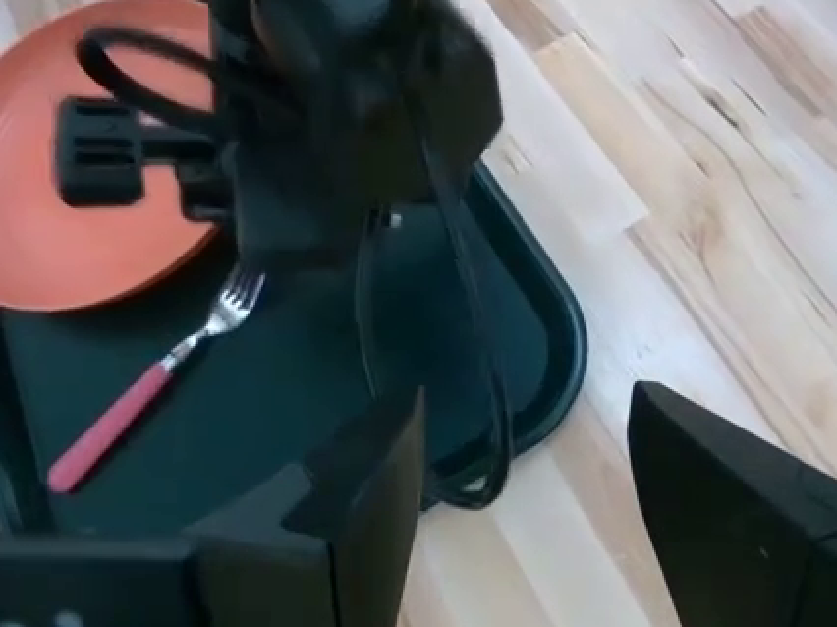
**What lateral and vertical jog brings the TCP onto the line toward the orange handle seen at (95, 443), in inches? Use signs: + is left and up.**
(9.5, -6.3)

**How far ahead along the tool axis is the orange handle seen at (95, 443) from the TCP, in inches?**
9.3

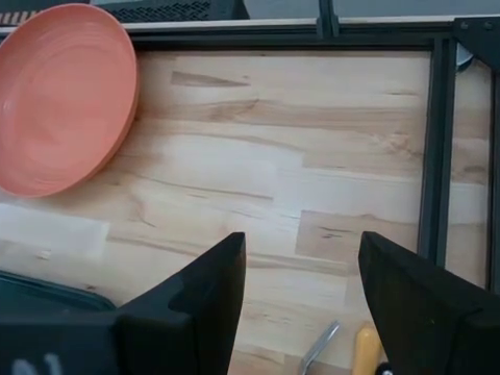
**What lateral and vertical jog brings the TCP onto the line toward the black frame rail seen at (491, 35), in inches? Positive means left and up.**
(-7.7, 3.2)

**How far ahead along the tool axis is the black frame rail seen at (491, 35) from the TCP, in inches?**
9.9

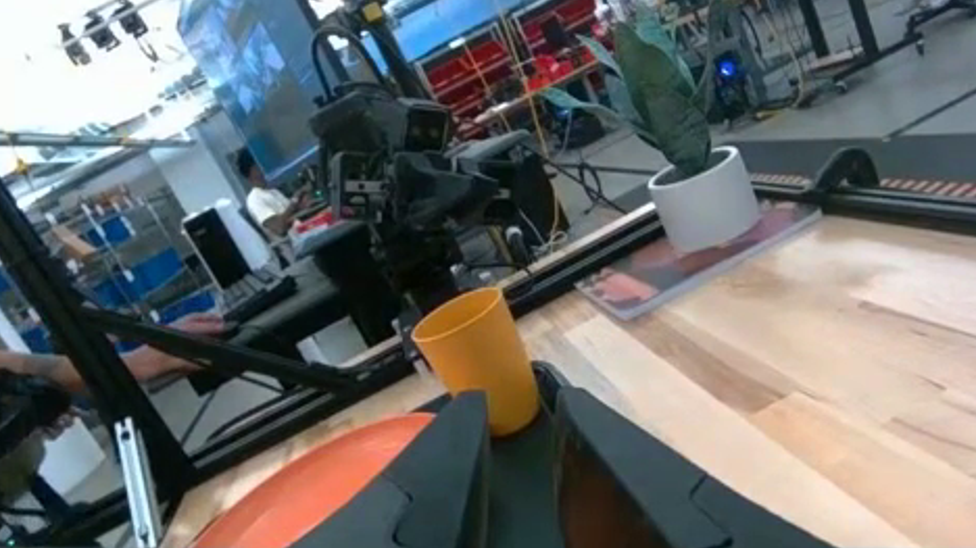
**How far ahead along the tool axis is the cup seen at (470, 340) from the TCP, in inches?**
15.0

